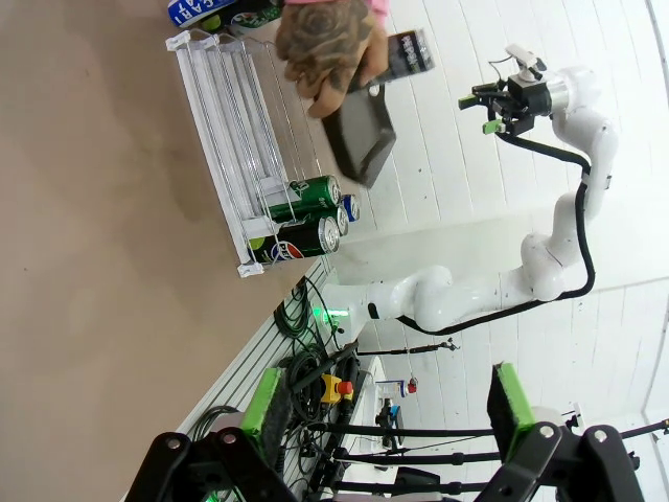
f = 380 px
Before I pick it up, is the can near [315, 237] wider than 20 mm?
yep
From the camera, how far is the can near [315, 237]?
Roughly 526 mm from the viewpoint.
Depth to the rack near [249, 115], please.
About 628 mm.
